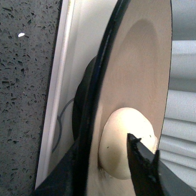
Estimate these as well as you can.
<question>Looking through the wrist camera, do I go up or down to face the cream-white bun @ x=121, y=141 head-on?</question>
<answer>Shift down.</answer>
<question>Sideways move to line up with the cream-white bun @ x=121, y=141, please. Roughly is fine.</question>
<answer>Close to 15 mm right.</answer>
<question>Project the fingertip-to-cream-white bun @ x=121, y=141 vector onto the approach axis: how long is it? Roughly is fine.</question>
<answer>The cream-white bun @ x=121, y=141 is 17 mm ahead.</answer>
